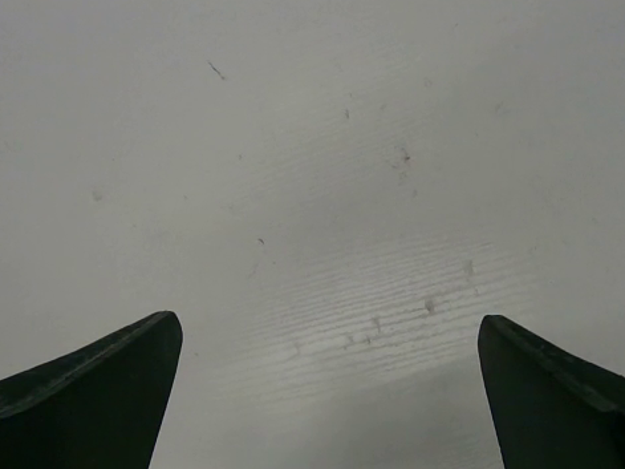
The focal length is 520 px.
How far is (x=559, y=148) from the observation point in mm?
277

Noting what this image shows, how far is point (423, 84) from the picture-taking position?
0.996 ft

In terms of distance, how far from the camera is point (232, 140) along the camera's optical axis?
0.322 m

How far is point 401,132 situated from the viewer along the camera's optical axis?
29.9 cm

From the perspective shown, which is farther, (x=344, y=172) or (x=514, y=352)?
(x=344, y=172)

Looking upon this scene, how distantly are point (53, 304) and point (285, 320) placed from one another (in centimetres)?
14.6

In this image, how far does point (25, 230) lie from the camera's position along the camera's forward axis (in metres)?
0.338

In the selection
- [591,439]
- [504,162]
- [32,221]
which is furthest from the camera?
[32,221]

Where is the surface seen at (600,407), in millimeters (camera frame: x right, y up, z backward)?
(45, -27, -76)

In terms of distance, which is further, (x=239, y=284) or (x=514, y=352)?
(x=239, y=284)

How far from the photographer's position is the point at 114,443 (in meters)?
0.111

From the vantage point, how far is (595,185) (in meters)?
0.268

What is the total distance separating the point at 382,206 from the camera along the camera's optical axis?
29.1 cm

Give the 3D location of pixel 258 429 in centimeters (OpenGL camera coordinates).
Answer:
(-2.9, -10.5, -27.6)

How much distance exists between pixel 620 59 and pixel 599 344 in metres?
0.159

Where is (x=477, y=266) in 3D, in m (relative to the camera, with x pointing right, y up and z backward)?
(0.088, -0.017, -0.272)

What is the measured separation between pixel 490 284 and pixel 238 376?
146mm

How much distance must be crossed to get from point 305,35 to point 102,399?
10.81 inches

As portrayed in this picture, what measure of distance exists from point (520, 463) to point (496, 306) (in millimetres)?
164

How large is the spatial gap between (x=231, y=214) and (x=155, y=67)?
11.6 centimetres

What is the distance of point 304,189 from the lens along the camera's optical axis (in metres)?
0.304

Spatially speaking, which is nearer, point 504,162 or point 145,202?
point 504,162

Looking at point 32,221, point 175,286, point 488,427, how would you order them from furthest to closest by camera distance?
point 32,221
point 175,286
point 488,427
